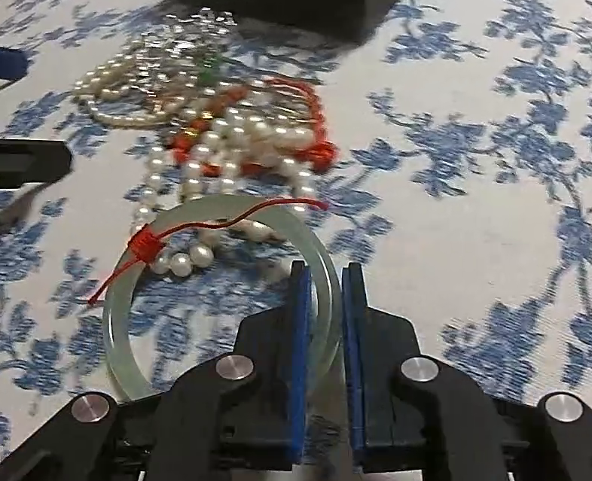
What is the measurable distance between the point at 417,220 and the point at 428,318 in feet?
0.121

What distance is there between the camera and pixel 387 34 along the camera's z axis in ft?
0.724

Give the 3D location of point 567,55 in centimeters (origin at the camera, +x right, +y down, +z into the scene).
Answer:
(14.7, -9.5, 20.4)

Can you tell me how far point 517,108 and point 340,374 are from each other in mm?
139

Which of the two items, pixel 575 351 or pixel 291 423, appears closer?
pixel 291 423

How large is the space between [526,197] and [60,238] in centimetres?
17.4

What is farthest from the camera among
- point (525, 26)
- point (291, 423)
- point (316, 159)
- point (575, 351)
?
point (525, 26)

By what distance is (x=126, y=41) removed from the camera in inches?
9.23

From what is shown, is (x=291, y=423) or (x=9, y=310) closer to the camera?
(x=291, y=423)

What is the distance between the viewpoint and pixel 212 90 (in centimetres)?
19.3

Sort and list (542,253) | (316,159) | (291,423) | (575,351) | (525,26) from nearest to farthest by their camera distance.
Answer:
(291,423)
(575,351)
(542,253)
(316,159)
(525,26)

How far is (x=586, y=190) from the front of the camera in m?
0.154

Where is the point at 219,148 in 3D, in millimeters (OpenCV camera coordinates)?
(-30, -35, 178)

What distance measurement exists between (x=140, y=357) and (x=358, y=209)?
0.087 m

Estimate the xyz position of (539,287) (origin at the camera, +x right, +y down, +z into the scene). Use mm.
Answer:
(78, 18, 135)

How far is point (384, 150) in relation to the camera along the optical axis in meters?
0.174

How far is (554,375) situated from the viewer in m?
0.118

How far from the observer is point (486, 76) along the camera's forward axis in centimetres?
19.6

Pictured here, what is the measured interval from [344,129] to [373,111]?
0.056 ft

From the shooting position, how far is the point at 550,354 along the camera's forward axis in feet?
0.400

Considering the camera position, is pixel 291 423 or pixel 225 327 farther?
pixel 225 327

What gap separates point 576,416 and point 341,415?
0.221 feet

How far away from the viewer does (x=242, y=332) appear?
0.097 m
